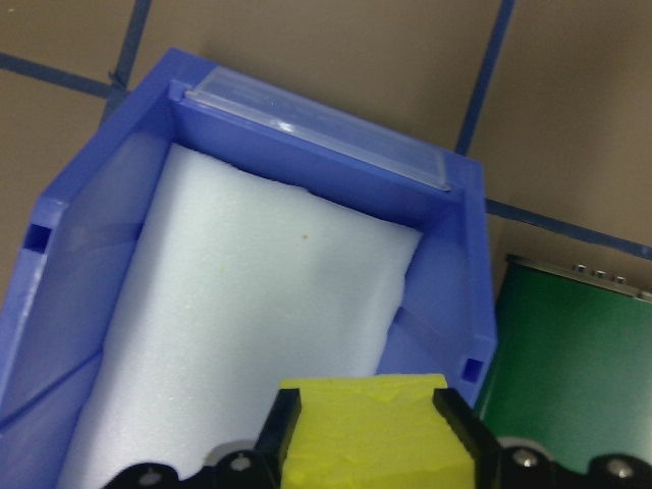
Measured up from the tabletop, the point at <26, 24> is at 0mm.
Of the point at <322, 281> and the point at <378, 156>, the point at <322, 281> is lower.
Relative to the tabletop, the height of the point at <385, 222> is 32mm.
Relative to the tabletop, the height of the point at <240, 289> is 34mm.
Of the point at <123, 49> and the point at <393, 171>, the point at <393, 171> is higher.
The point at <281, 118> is 66mm above the tabletop.
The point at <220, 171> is 34mm above the tabletop.
